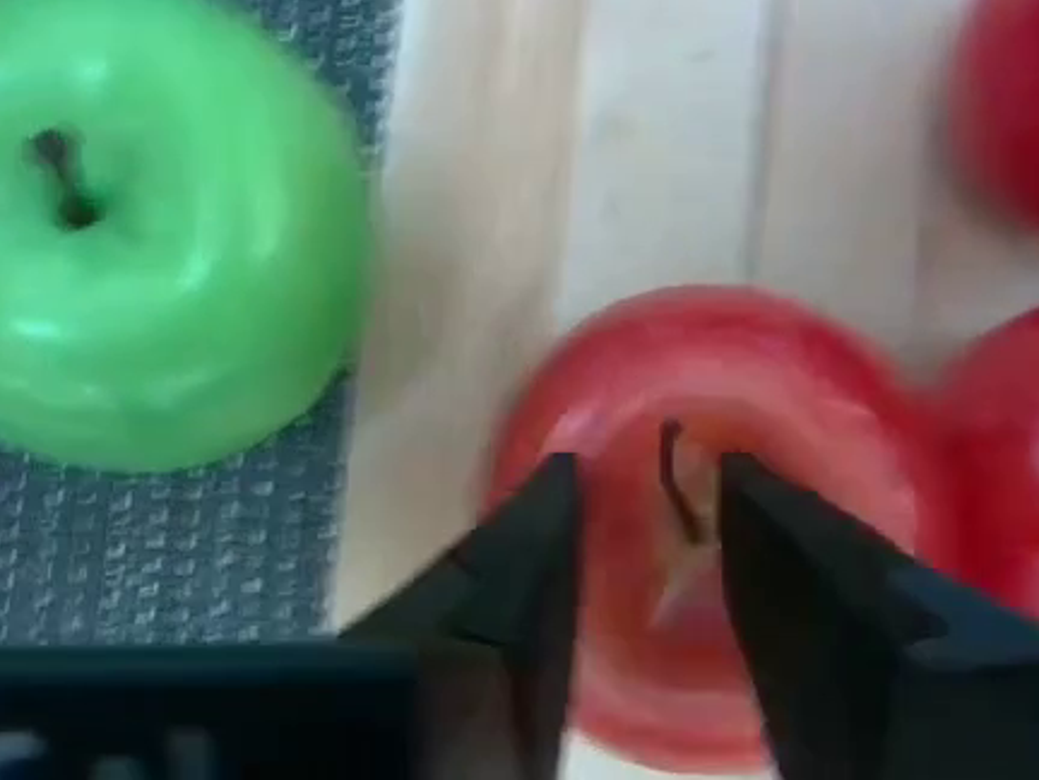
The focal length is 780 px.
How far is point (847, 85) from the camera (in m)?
0.187
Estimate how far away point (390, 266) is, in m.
0.173
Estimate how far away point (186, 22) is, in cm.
11.1
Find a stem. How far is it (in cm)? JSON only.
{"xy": [51, 145], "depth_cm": 10.4}
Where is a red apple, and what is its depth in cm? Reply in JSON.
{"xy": [708, 371], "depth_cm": 11.0}
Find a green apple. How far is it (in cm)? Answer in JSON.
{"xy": [90, 215], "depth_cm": 10.6}
